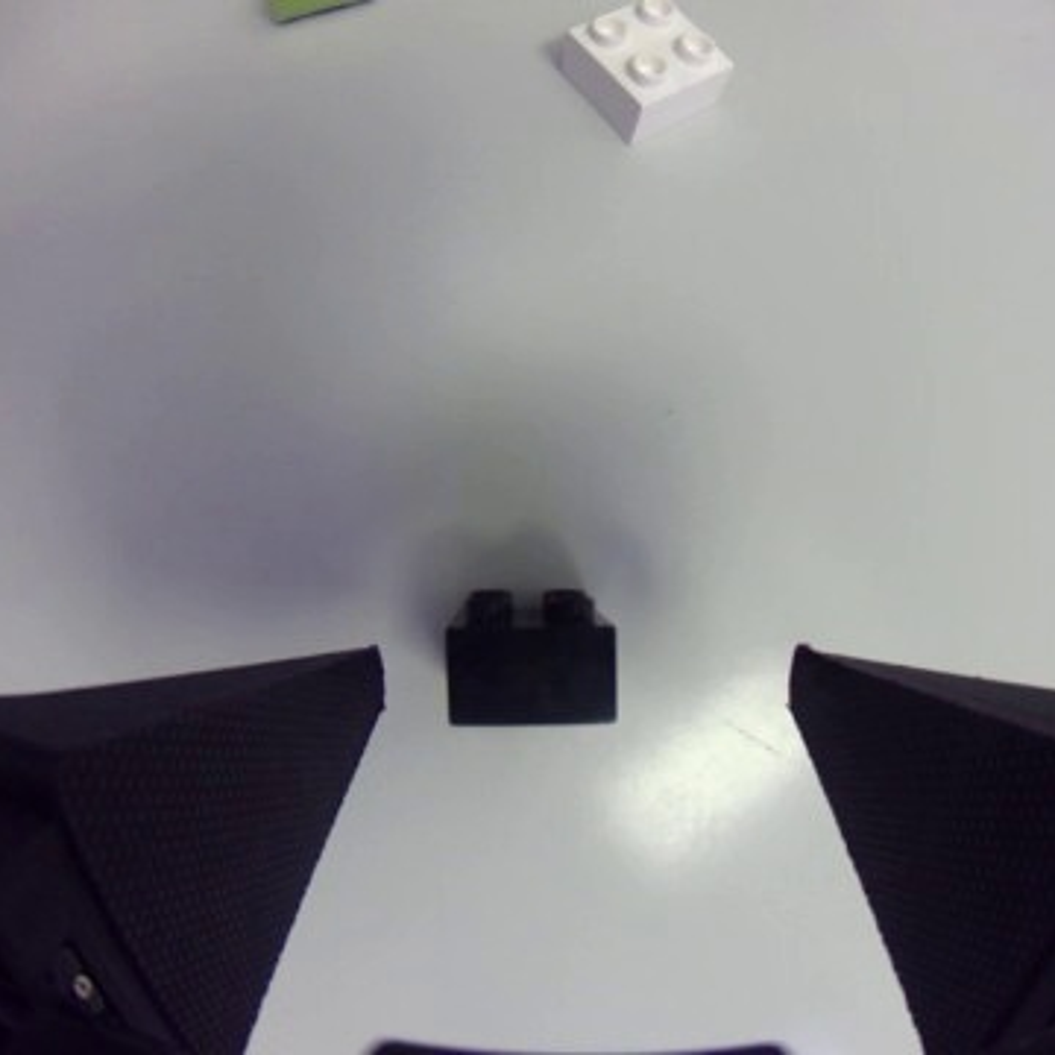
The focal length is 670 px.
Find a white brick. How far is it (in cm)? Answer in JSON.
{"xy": [643, 68], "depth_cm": 13.9}
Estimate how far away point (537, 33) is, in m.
0.158
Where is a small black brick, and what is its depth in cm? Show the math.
Position in the image: (528, 660)
Edge pixels: (446, 657), (616, 657)
Span in pixels = 616 - 446 = 170 px
Real span ~ 3.1 cm
Depth = focal length * real span / span in pixels = 670 * 3.1 / 170 = 12.2 cm
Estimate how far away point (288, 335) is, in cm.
14.7
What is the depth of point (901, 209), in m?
0.168
